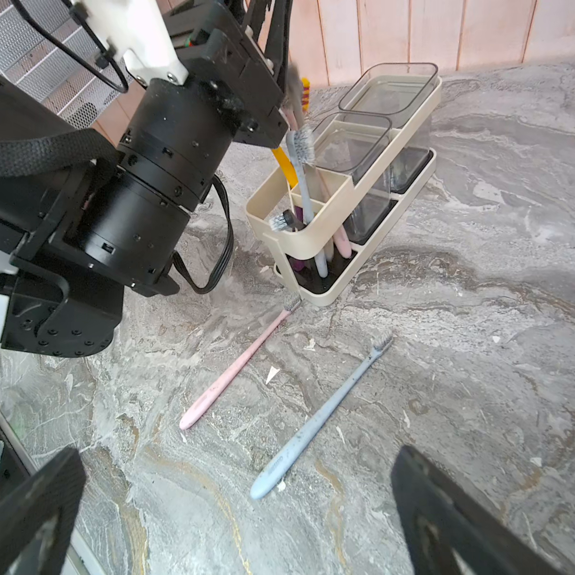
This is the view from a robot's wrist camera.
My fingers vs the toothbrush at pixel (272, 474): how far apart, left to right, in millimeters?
right: 27 millimeters
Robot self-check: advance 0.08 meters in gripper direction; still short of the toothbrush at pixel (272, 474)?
yes
